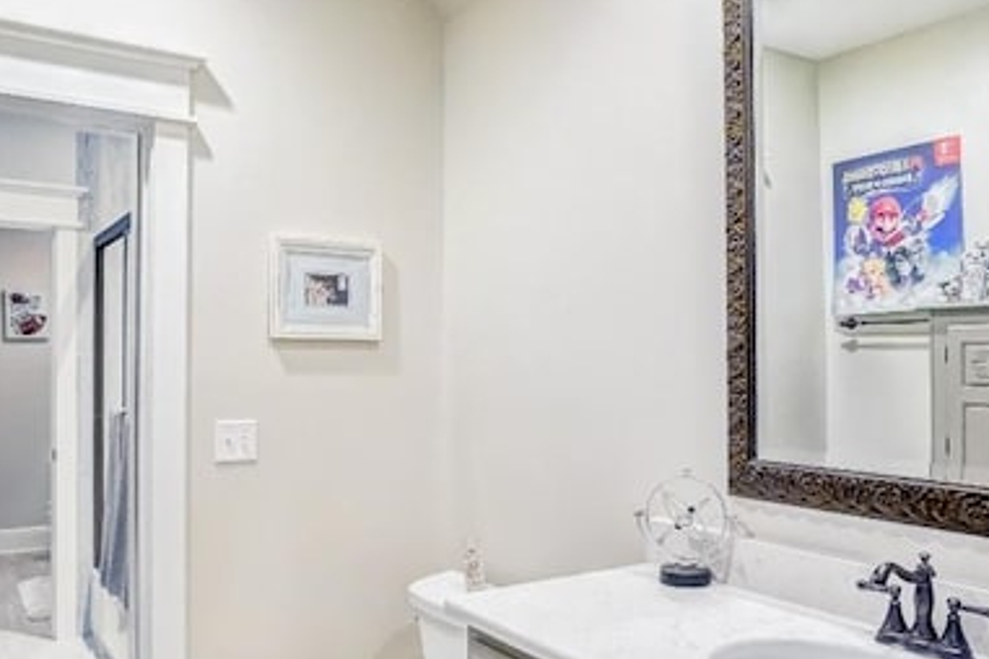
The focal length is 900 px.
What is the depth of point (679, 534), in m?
1.946
